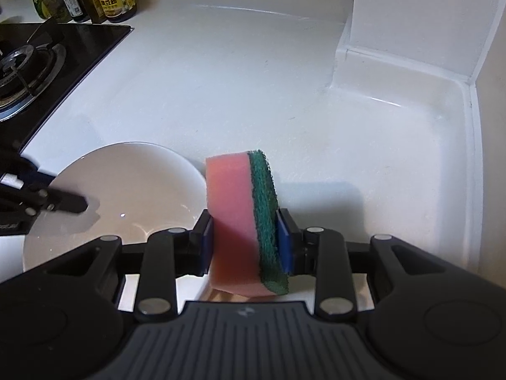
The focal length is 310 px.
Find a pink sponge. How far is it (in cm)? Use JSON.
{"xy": [234, 267], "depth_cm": 12.8}
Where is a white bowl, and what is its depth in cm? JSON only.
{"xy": [139, 190], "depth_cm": 25.3}
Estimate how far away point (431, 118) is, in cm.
30.3
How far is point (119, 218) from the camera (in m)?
0.259
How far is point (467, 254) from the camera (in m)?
0.168
